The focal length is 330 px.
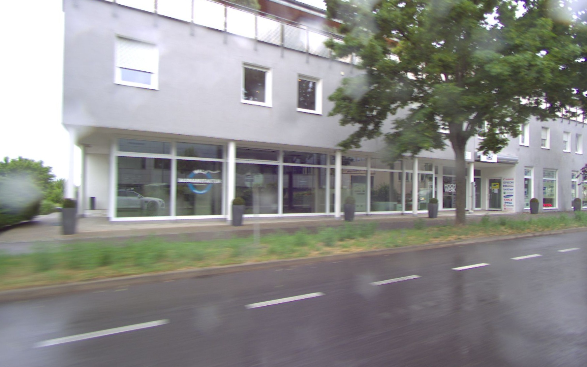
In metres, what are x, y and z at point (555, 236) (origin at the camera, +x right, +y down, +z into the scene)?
(7.70, 1.48, 9.55)

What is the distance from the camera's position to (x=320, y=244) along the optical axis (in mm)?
7278

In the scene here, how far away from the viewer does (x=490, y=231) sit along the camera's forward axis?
9.64 m

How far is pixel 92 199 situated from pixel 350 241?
16.0 meters

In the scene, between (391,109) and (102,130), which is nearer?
(102,130)

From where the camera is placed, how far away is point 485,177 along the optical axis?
2372 centimetres

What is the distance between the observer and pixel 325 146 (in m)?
15.2

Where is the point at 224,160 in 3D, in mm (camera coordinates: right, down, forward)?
(-2765, -902, 13506)

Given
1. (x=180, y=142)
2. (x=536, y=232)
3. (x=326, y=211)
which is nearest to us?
(x=536, y=232)

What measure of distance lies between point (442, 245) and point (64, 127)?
11.2 meters

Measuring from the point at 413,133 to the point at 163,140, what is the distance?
990 cm

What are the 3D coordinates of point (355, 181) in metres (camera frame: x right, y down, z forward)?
(3.42, -0.08, 18.16)

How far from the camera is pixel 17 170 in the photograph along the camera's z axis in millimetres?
37675

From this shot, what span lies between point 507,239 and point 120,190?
12341mm

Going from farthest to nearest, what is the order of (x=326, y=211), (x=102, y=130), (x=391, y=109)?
(x=326, y=211) → (x=391, y=109) → (x=102, y=130)

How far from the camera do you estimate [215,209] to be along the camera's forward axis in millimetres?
14269

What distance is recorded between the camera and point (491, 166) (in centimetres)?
2322

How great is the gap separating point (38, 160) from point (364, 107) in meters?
43.1

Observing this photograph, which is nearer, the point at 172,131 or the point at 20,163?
the point at 172,131

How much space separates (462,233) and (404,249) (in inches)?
114

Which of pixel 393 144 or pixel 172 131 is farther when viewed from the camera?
pixel 172 131

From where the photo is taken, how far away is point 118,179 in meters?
11.9

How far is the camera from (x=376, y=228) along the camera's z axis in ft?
33.5
